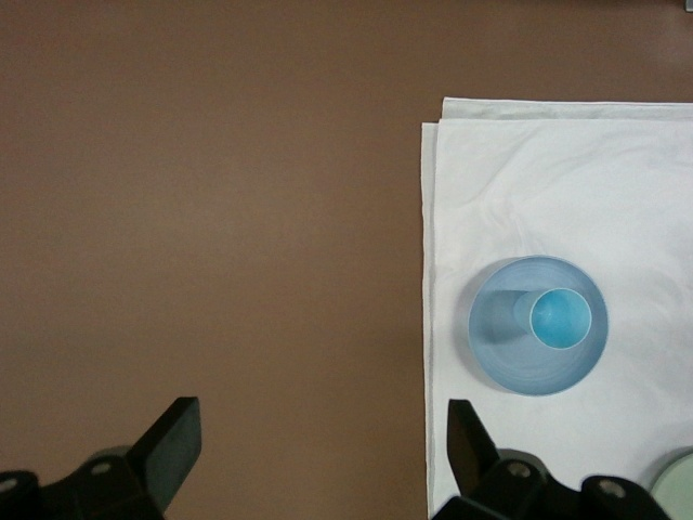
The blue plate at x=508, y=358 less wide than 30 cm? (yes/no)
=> Yes.
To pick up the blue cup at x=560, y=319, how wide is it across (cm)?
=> It measures about 9.5 cm.
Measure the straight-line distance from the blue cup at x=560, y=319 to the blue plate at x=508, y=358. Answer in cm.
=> Best guess: 9.1 cm.
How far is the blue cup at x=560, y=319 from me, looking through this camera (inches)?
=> About 22.0 in.
